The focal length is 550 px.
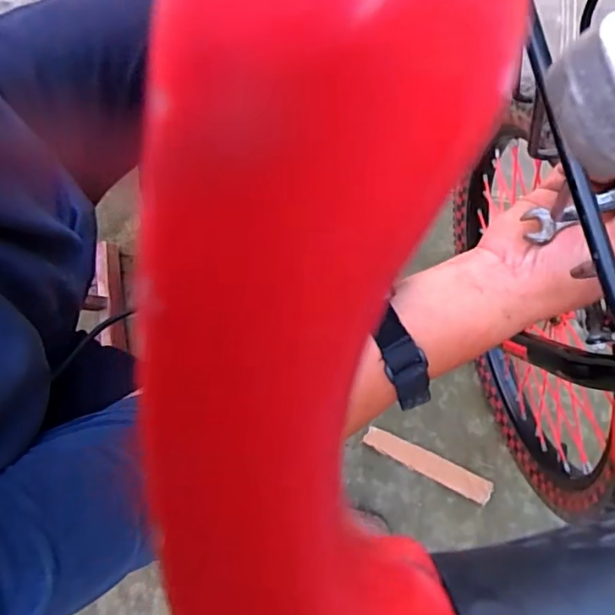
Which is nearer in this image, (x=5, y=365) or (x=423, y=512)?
(x=5, y=365)

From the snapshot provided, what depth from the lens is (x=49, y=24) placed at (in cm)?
49.4

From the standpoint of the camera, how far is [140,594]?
77.3 cm

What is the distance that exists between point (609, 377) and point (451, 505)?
1.633 feet

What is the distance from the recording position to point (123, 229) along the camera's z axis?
0.966 metres

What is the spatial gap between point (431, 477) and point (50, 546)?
0.698m

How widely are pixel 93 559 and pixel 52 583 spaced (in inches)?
0.83

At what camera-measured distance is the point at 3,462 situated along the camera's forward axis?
24.7 centimetres

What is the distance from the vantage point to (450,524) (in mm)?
814

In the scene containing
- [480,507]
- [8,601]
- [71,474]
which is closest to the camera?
[8,601]

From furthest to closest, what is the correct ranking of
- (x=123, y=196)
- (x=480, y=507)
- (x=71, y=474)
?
1. (x=123, y=196)
2. (x=480, y=507)
3. (x=71, y=474)

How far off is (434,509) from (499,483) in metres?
0.106

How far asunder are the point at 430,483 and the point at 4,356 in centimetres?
70.5

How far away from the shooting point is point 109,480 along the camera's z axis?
262 mm

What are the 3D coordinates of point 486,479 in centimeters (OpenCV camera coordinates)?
(27.2, 25.9, 82.5)

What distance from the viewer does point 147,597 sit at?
773 mm

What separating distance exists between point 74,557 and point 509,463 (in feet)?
2.407

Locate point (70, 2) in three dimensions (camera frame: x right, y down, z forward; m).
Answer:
(-0.213, -0.274, 0.495)

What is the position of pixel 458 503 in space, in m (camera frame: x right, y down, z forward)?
(0.229, 0.296, 0.827)

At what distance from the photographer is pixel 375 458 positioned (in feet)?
2.778

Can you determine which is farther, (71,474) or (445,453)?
(445,453)

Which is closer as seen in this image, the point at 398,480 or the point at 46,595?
the point at 46,595

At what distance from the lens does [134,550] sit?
266 millimetres
